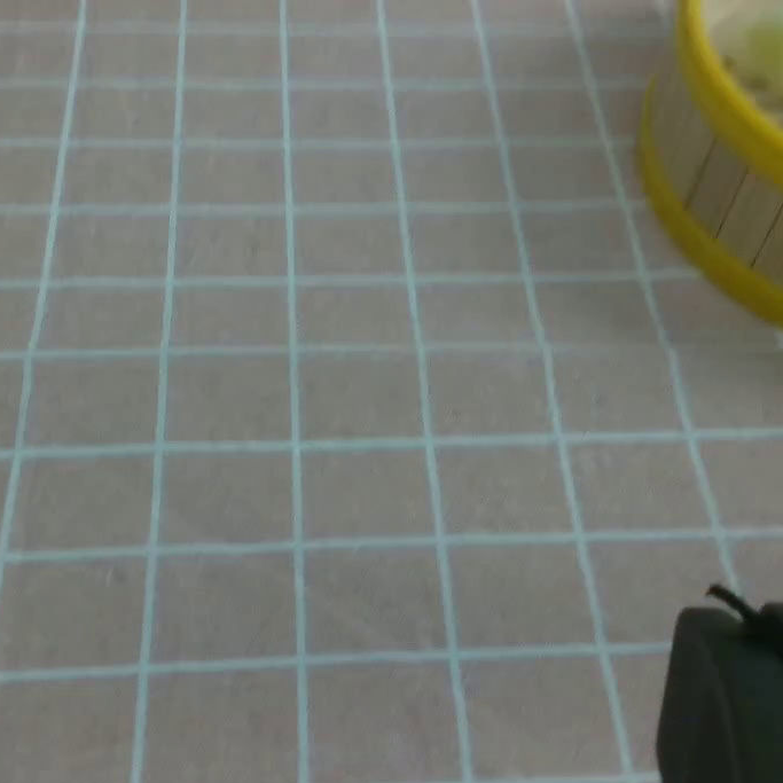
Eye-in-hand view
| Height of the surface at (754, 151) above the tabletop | 6 centimeters |
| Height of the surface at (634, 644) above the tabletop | 0 centimeters |
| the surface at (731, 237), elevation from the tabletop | 2 centimeters |
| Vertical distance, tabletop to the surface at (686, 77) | 6 centimeters |
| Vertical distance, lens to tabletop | 31 centimeters |
